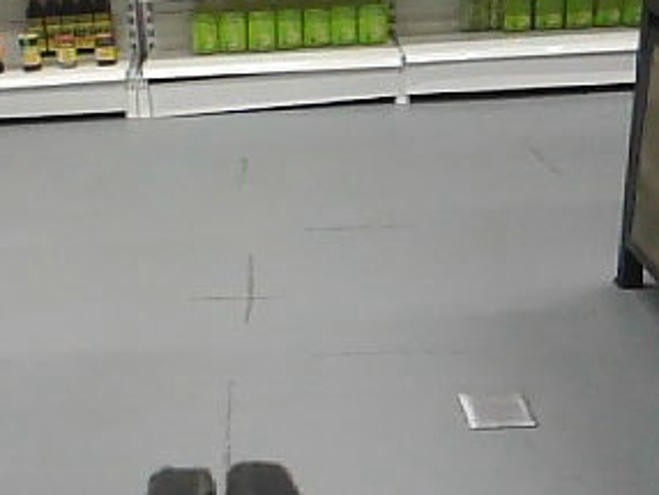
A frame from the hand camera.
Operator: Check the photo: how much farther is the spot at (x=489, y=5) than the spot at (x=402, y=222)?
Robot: By about 1.24 m.
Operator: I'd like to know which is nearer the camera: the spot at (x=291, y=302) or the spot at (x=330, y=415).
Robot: The nearer one is the spot at (x=330, y=415).
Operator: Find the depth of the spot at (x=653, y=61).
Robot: Somewhere near 2.25 m.
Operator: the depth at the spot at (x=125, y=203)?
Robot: Around 3.11 m.
